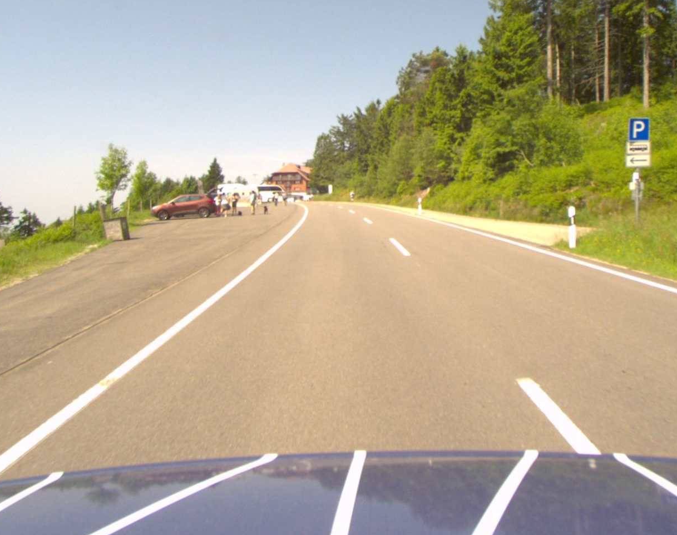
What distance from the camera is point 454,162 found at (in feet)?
149

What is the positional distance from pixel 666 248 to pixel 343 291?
25.1 feet

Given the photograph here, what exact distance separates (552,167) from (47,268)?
2575 cm

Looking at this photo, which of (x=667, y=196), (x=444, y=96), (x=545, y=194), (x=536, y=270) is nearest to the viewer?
(x=536, y=270)

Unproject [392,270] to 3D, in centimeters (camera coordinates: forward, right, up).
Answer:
(1054, 113, -3)

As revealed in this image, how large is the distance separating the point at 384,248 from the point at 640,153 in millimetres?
7230

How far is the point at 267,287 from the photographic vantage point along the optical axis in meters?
9.19

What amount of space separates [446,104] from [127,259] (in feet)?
126

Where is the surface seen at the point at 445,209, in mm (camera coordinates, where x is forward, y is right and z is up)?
(37223, 8022, 4340)

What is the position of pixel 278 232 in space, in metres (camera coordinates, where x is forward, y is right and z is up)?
(20.70, -2.38, 1.48)

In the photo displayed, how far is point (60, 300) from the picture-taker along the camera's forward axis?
30.0 ft

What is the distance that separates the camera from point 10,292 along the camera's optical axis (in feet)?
35.3

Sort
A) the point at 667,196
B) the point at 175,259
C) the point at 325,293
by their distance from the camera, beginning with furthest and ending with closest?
1. the point at 667,196
2. the point at 175,259
3. the point at 325,293

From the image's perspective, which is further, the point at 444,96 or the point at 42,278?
the point at 444,96

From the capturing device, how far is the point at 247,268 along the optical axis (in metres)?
11.4

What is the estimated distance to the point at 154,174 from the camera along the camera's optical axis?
2063 inches

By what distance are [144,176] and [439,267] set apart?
39158 millimetres

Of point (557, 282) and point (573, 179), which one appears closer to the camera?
point (557, 282)

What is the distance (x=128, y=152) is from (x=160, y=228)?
5.82m

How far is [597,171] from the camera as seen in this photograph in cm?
2492

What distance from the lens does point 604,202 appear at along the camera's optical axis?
22.2m

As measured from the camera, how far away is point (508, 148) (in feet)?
104

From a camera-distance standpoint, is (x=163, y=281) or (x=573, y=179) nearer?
(x=163, y=281)
